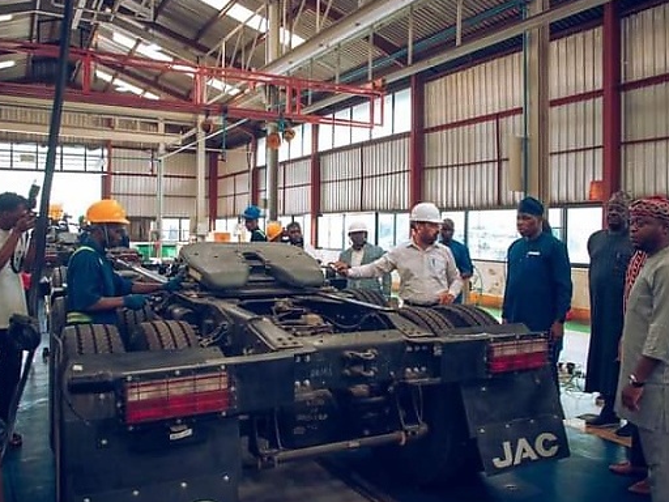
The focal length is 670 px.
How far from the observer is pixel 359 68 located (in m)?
15.0

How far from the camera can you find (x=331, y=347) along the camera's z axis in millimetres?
3293

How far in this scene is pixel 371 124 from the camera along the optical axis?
1318 centimetres

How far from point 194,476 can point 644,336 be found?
222cm

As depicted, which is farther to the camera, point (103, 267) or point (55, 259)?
point (55, 259)

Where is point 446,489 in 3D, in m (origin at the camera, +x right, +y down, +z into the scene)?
(0.65, 1.40, 3.96)

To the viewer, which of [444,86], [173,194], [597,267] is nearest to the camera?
[597,267]

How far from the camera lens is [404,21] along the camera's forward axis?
14054 mm

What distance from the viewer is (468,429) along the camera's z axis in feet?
12.0

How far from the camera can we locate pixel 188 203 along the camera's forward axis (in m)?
29.5

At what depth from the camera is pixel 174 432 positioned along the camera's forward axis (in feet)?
9.22

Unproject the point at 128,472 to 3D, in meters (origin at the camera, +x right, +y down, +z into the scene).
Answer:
(-0.85, 0.92, 2.76)

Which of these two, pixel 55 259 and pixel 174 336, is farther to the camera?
pixel 55 259

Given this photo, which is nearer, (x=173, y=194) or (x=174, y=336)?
(x=174, y=336)

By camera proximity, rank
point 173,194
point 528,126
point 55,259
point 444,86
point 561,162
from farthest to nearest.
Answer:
point 173,194 > point 444,86 > point 561,162 > point 55,259 > point 528,126

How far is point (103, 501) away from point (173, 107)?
948 centimetres

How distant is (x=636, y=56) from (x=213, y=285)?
1011cm

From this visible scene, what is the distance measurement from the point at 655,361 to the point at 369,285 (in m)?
4.63

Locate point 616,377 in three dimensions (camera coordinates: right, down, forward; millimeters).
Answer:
(2045, 917, 4959)

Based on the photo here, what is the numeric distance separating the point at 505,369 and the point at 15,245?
126 inches

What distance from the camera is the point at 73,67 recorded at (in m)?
21.0

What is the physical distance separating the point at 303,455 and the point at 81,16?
13075mm

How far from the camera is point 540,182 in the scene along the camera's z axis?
278 inches
